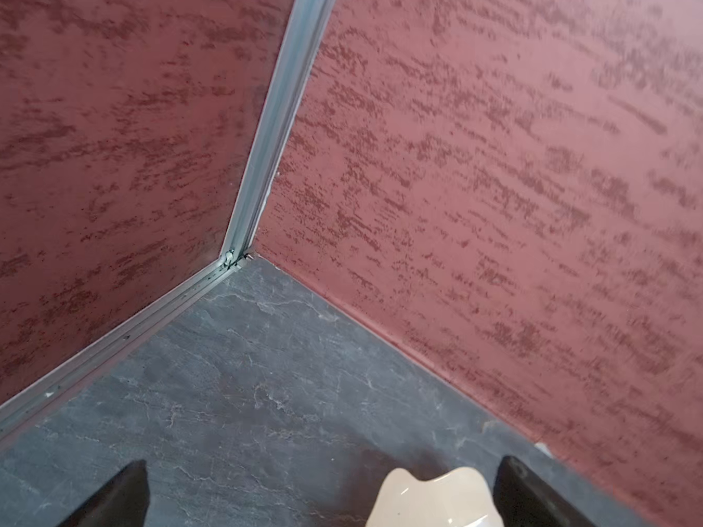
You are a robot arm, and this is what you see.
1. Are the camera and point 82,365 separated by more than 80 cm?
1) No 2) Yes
1) No
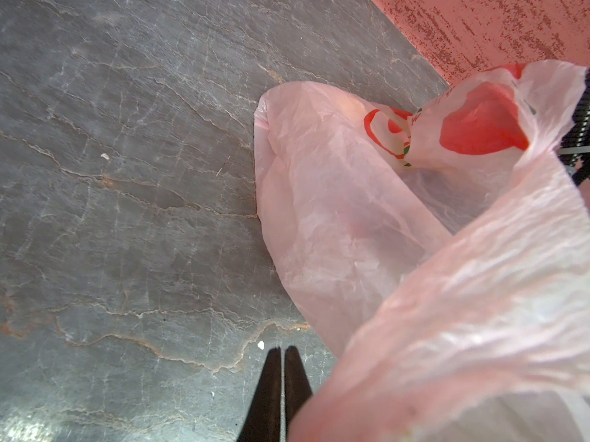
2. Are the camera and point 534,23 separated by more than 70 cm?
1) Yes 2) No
2) No
